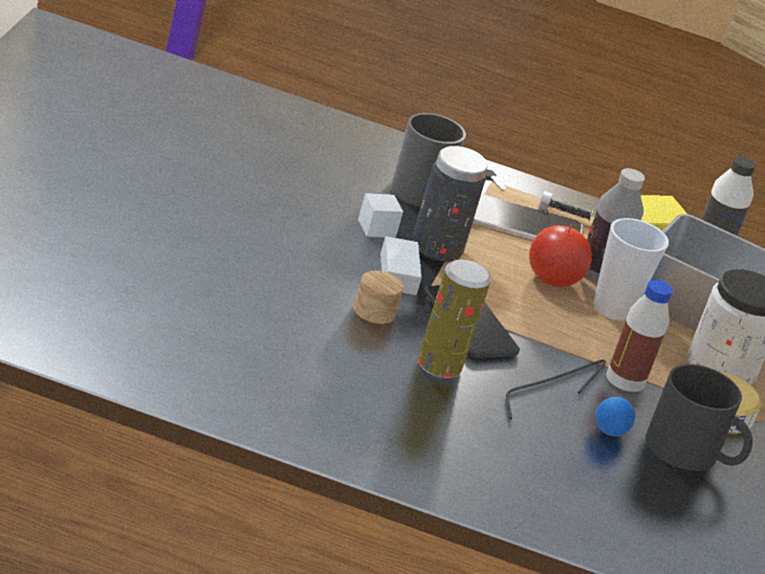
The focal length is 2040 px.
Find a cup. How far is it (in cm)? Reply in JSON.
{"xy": [627, 266], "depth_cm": 249.2}
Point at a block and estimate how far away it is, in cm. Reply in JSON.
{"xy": [380, 215], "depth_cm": 255.6}
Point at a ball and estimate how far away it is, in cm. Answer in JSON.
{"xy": [615, 416], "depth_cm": 230.1}
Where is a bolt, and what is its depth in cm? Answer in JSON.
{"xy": [562, 207], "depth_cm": 272.4}
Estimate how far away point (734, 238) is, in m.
2.63
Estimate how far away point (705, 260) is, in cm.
266.3
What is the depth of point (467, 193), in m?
2.50
